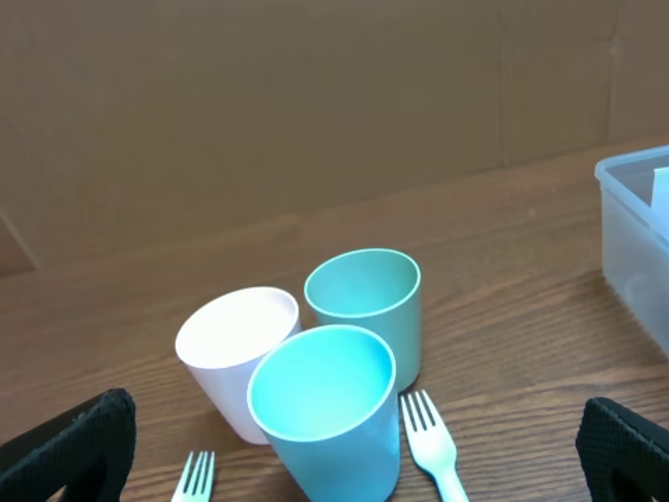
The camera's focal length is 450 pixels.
The spot at 559,184 lies at roughly 53 cm from the camera.
The spot at 619,152 lies at roughly 57 cm from the camera.
From the viewpoint of this photo, the spot at 296,377 is 26 cm away.
